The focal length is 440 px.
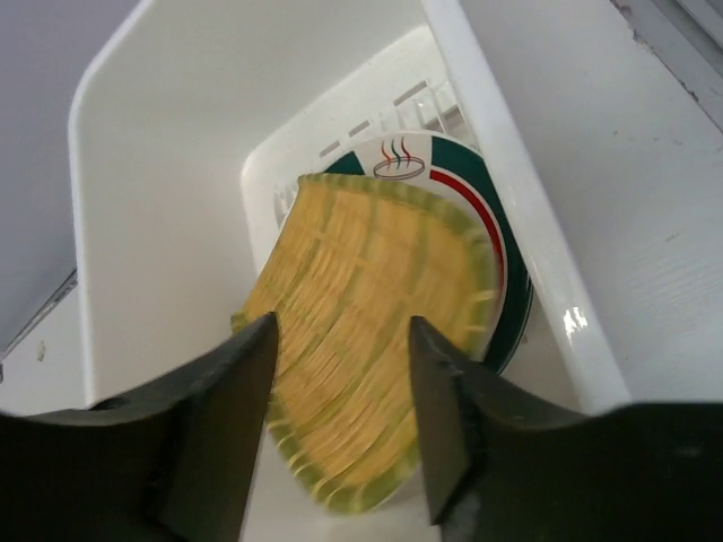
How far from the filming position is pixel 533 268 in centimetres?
12.7

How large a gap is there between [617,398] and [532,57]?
270 mm

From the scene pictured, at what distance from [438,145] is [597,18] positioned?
0.129m

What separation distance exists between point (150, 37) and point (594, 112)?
301mm

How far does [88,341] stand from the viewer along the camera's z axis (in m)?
0.271

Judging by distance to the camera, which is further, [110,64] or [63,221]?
[63,221]

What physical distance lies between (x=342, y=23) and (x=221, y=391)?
0.318 m

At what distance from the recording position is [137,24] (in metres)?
0.294

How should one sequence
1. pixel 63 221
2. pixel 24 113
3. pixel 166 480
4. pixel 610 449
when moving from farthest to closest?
1. pixel 63 221
2. pixel 24 113
3. pixel 166 480
4. pixel 610 449

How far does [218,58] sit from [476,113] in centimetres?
25.7

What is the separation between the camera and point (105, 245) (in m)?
0.300

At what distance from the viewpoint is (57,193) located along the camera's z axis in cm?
55.2

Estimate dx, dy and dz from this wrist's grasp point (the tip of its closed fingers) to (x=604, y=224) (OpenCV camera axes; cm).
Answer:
(15.4, -4.9, 11.7)

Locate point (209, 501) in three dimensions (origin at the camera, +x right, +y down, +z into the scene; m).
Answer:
(-0.029, 0.042, 0.082)

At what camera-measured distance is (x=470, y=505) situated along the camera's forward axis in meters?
0.070

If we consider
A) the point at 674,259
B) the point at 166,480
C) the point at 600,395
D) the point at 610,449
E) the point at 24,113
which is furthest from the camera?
the point at 24,113

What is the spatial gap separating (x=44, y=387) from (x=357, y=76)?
2.169ft

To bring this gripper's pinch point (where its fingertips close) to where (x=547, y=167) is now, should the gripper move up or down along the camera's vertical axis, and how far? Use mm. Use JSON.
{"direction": "up", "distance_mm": 89}

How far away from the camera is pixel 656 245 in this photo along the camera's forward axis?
0.250m

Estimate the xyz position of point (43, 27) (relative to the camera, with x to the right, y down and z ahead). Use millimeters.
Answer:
(-278, -218, 382)

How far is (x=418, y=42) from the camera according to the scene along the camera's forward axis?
332mm

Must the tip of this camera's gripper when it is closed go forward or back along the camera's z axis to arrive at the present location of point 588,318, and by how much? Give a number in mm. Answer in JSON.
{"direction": "back", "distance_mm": 33}

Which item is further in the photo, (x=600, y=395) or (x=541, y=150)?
(x=541, y=150)

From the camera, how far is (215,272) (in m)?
0.362

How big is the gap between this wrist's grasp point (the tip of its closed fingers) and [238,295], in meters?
0.244

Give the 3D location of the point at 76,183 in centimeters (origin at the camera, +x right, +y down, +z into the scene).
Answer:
(-20.0, -6.6, 30.6)

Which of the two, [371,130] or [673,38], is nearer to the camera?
[673,38]
